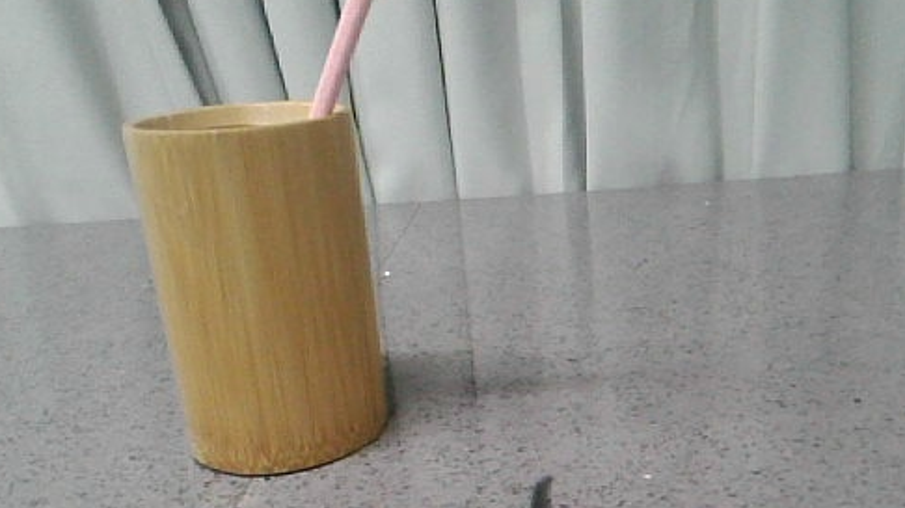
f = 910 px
[request] Is the width of the bamboo cylinder greater than 2 in?
A: Yes B: No
[reply] A
[request] For the bamboo cylinder @ <248, 185> to reach the location of the pale pink chopstick @ <349, 21>, what distances along the camera's left/right, up/down and forward/back are needed?
A: right by 1.3 in, up by 2.2 in, forward by 0.0 in B: right by 1.3 in, down by 2.2 in, forward by 0.0 in C: left by 1.3 in, up by 2.2 in, forward by 0.0 in D: left by 1.3 in, down by 2.2 in, forward by 0.0 in
[reply] A
